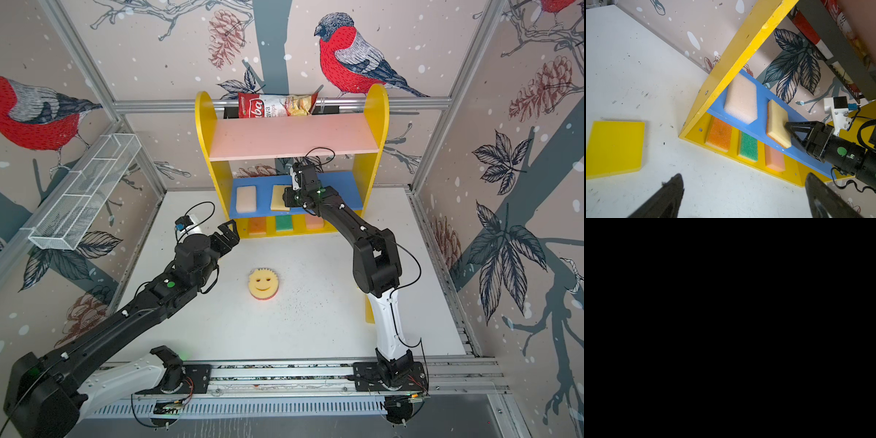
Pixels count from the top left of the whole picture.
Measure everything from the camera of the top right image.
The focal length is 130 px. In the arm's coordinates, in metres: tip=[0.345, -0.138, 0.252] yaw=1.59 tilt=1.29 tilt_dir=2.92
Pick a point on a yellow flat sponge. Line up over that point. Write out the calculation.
Yellow flat sponge: pixel (613, 148)
Going straight down, the gripper lands at: (659, 211)
Error right in the image ≈ -0.108 m
Error up in the image ≈ 0.075 m
Image right, in the arm's axes = (cos(yaw), sin(yaw)) = (cos(1.59), sin(1.59)) = (-0.019, 1.000)
Image up, in the arm's axes = (-sin(yaw), cos(yaw)) = (-1.000, -0.019)
Move = error right × image right + error up × image up = -0.108 × (-0.019, 1.000) + 0.075 × (-1.000, -0.019) = (-0.073, -0.109) m
Target = tip + move = (0.345, -0.138) + (-0.073, -0.109) = (0.272, -0.247) m
Distance to move = √((-0.073)² + (-0.109)²) = 0.131 m
Lined up before moving (within 0.02 m)? 0.131 ≥ 0.02, so no
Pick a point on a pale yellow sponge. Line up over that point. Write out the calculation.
Pale yellow sponge: pixel (777, 121)
Going straight down, the gripper lands at: (659, 211)
Error right in the image ≈ 0.179 m
Error up in the image ≈ 0.172 m
Image right, in the arm's axes = (cos(yaw), sin(yaw)) = (cos(1.59), sin(1.59)) = (-0.019, 1.000)
Image up, in the arm's axes = (-sin(yaw), cos(yaw)) = (-1.000, -0.019)
Move = error right × image right + error up × image up = 0.179 × (-0.019, 1.000) + 0.172 × (-1.000, -0.019) = (-0.175, 0.176) m
Target = tip + move = (0.345, -0.138) + (-0.175, 0.176) = (0.170, 0.038) m
Distance to move = √((-0.175)² + 0.176²) = 0.248 m
Lined up before moving (within 0.02 m)? 0.248 ≥ 0.02, so no
